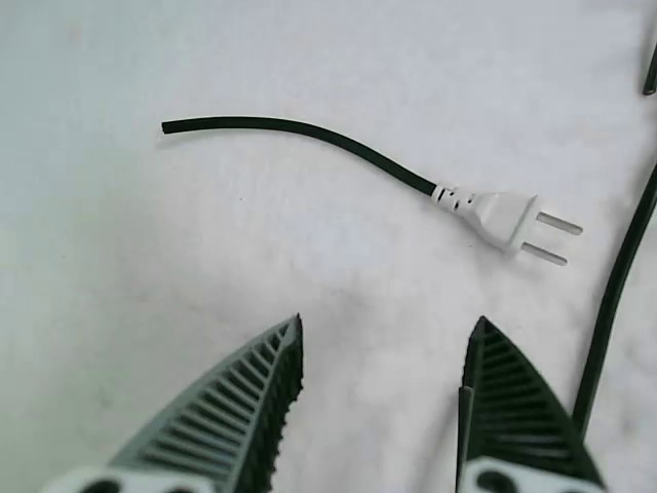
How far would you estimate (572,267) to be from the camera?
0.171 meters

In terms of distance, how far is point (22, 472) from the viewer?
0.613ft

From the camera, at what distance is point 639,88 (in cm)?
18.6

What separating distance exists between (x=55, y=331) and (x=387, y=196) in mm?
155

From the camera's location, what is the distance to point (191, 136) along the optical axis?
0.220 m

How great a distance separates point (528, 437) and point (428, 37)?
0.597 feet

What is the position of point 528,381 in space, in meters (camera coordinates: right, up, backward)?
(0.042, -0.029, -0.098)

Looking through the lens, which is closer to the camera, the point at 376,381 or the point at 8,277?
the point at 376,381

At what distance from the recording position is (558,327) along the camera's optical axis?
0.544 ft

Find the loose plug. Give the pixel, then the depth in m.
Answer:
(506, 220), 0.170 m

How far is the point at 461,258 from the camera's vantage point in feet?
0.589

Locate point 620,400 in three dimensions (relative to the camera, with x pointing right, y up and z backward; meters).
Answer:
(0.098, -0.051, -0.155)

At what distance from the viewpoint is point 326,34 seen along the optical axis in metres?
0.224

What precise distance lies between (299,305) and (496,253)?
7.9 centimetres

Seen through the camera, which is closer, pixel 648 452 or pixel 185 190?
pixel 648 452

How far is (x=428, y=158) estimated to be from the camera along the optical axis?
0.194 metres

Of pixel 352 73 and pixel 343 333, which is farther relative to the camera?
pixel 352 73

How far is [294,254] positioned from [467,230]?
0.231ft
